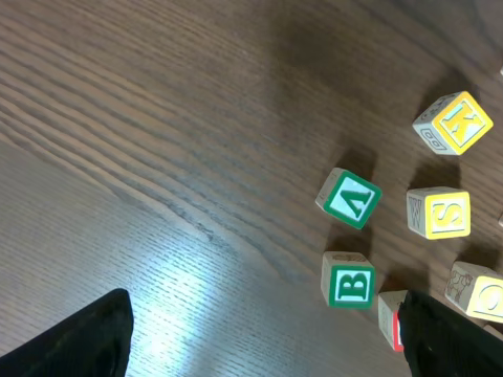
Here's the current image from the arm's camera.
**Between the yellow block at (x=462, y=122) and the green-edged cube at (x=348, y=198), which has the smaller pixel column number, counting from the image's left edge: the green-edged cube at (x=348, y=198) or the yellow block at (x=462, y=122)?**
the green-edged cube

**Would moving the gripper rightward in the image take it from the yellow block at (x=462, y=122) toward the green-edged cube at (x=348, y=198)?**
no

